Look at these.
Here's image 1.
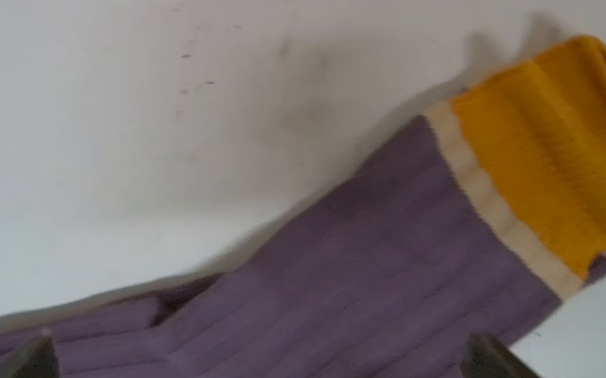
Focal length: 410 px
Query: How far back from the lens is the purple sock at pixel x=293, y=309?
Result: 18.3 cm
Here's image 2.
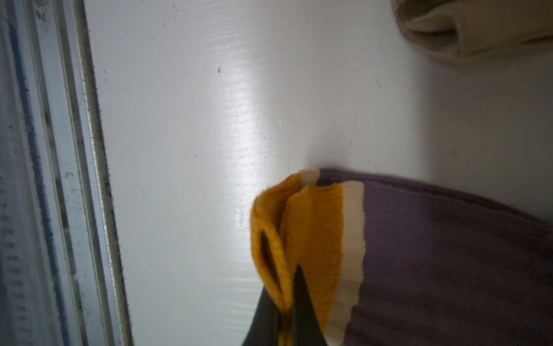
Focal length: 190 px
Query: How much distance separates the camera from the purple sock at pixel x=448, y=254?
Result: 9.3 cm
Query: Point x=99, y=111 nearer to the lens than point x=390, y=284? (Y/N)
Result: N
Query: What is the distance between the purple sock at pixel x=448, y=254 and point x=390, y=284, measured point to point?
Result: 3.0 cm
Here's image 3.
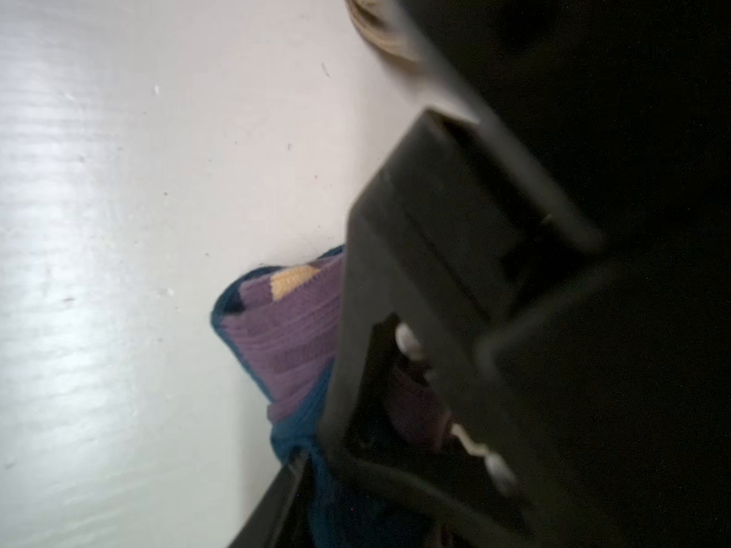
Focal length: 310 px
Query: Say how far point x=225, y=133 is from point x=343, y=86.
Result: 4.4 cm
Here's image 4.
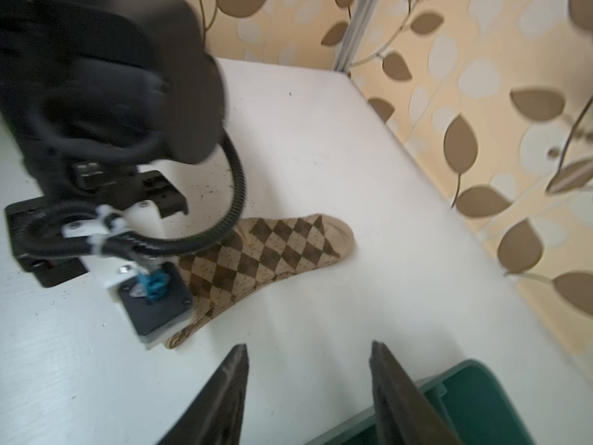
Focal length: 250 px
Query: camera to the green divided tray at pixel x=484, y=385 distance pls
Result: 24.4 cm
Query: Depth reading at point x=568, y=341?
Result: 42.1 cm
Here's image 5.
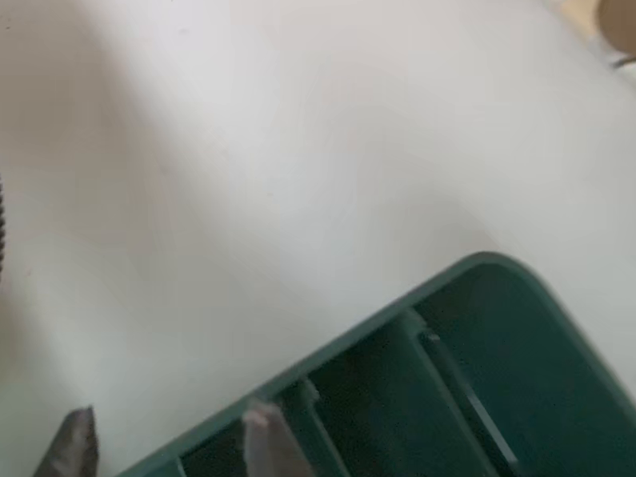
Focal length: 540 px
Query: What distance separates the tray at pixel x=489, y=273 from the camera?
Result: 29.2 cm
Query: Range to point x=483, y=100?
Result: 44.6 cm
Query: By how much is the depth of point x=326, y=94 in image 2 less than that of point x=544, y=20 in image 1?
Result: 8.4 cm
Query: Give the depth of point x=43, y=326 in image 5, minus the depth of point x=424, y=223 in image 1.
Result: 8.5 cm
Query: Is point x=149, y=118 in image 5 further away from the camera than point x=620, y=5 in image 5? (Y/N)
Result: N
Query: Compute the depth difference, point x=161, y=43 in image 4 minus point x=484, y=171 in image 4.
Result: -37.8 cm
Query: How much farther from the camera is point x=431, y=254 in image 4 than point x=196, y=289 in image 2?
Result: 29.4 cm
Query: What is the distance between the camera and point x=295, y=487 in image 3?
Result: 7.3 cm
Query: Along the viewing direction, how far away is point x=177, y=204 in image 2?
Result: 13.4 cm
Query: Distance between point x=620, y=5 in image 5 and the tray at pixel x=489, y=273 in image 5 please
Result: 34.6 cm
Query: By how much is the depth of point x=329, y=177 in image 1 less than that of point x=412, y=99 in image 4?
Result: 39.6 cm
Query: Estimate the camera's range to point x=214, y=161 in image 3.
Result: 9.9 cm
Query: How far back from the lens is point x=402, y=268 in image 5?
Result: 36.8 cm
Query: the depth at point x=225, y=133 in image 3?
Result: 9.9 cm
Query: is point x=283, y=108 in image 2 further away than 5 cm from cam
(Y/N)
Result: Y
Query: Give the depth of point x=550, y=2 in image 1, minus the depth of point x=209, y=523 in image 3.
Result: 8.4 cm
